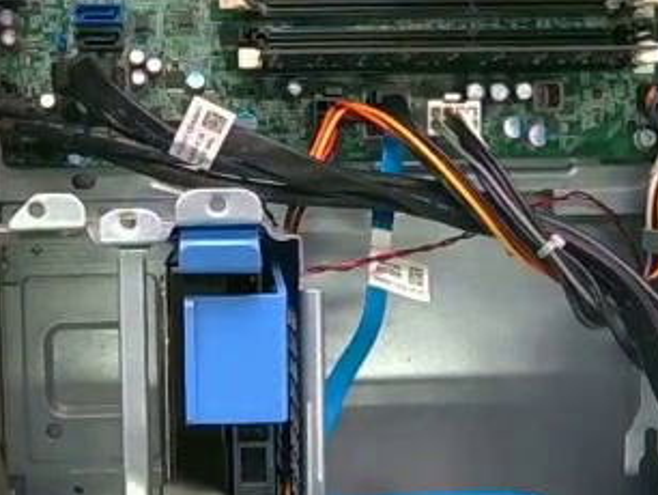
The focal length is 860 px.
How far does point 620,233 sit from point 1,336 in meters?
0.241

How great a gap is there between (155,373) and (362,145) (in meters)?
0.157

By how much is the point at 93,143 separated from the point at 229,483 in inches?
4.72

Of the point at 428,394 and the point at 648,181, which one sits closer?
the point at 648,181

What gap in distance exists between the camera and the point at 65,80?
274 mm

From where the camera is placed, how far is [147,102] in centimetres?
30.4

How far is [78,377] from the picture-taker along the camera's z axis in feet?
1.050

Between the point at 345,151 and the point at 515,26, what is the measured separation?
77mm

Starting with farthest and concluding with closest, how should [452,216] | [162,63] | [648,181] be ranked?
[648,181] > [162,63] > [452,216]

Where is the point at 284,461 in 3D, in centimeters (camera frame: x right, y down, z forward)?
(-1.0, 4.7, 18.6)

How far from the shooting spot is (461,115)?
29.6cm

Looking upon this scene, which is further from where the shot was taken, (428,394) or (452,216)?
(428,394)

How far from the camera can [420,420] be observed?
0.346m

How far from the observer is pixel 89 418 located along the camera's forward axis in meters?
0.321

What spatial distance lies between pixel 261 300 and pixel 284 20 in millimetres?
161

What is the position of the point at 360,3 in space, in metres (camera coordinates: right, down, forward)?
(0.011, -0.087, 0.307)

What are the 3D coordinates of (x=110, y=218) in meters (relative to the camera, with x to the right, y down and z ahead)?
(-0.044, -0.006, 0.167)

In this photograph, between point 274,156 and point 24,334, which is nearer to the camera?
point 274,156

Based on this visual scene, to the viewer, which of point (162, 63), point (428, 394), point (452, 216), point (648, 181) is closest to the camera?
point (452, 216)

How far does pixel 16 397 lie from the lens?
316 millimetres

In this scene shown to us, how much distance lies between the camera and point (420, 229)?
298 mm

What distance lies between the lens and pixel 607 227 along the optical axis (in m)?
0.341

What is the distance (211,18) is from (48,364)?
0.474 ft
